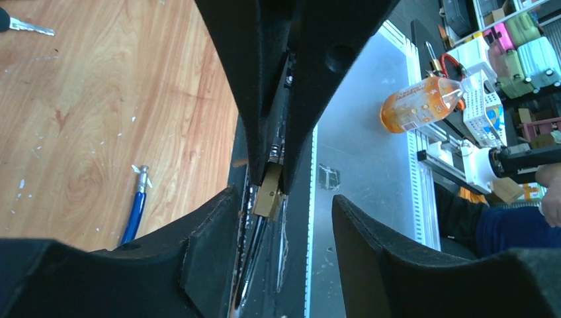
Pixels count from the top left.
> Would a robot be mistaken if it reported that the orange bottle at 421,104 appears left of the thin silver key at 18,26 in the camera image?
yes
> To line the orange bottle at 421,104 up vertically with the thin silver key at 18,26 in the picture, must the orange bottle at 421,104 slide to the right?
no
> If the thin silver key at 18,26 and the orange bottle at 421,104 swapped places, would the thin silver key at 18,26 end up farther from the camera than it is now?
yes
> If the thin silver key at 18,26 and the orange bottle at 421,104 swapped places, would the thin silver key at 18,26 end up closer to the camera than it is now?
no
